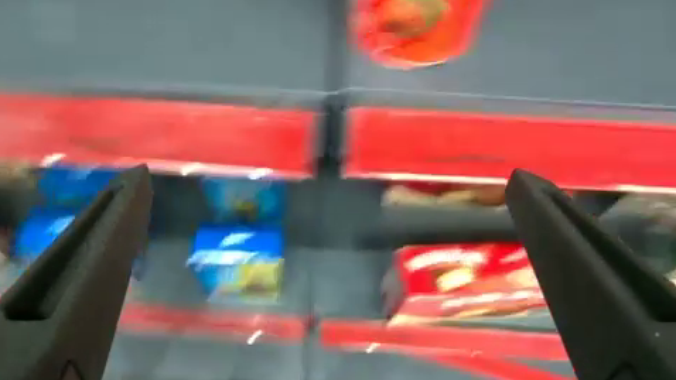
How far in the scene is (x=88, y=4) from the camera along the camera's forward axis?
0.869ft

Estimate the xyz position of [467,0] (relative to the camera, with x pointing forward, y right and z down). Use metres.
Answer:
(0.228, 0.062, -0.091)

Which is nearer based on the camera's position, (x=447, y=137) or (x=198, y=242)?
(x=447, y=137)

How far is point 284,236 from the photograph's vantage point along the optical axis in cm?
62.1

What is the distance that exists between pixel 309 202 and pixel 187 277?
19.3cm

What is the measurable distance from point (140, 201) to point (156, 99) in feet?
0.486

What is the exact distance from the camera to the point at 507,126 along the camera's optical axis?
247mm

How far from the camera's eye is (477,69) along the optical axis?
0.841ft

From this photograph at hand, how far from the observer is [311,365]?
85.6 centimetres

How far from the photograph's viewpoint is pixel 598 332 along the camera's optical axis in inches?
3.55

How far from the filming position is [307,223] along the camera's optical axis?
63.1cm

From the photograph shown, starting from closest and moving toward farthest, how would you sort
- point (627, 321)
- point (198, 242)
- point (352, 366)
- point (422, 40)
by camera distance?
point (627, 321) < point (422, 40) < point (198, 242) < point (352, 366)

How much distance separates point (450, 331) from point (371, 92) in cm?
42.3

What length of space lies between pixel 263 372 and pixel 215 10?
729mm

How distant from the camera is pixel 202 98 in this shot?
0.241 meters

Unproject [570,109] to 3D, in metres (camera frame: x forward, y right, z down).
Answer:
(0.250, 0.121, -0.042)

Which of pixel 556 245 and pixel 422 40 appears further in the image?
pixel 422 40

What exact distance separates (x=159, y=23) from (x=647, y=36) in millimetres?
281

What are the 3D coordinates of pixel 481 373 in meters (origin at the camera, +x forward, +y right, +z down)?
(0.881, 0.268, 0.347)

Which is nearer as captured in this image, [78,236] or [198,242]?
[78,236]

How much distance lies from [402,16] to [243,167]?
4.51 inches

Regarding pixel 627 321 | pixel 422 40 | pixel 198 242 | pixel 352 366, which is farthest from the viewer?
pixel 352 366

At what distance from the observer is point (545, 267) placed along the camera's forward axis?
11.0 centimetres
